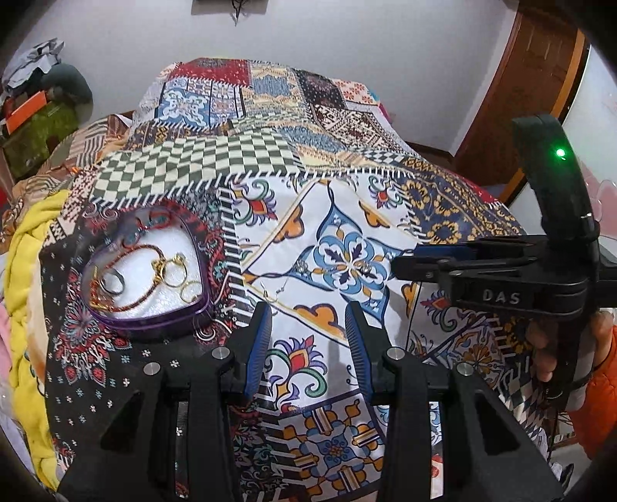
Distance from camera: which is greater, the surface at [413, 257] or the surface at [413, 96]?
the surface at [413, 96]
the surface at [121, 211] further from lens than the surface at [126, 277]
True or false?
true
Can you measure the surface at [329, 61] to the patchwork quilt at [386, 216]? Give it in centimeters.
142.6 centimeters
Find a gold hook earring and give the pixel.
[278, 291]
Find a purple heart-shaped box and give the pixel.
[200, 305]
